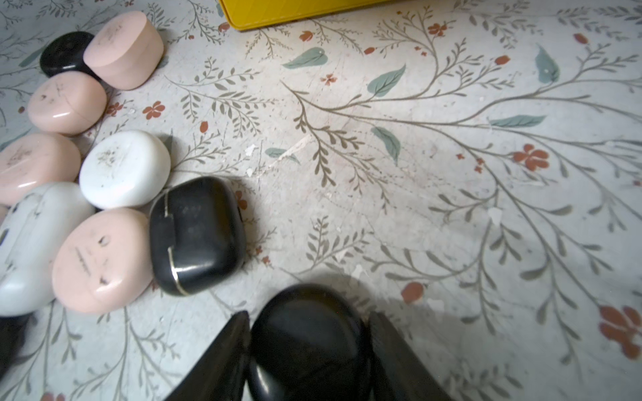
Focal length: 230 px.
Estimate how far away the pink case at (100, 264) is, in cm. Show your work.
Physical size ≈ 4.7 cm
Endpoints: (96, 213), (105, 313)
Apparent size = sqrt((105 - 96)^2 + (313 - 213)^2) = 100 px
Distance from the camera = focal length * physical size / apparent size = 230 * 4.7 / 100 = 10.8 cm
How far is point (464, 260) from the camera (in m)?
0.107
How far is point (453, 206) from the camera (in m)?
0.117
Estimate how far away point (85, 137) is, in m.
0.170
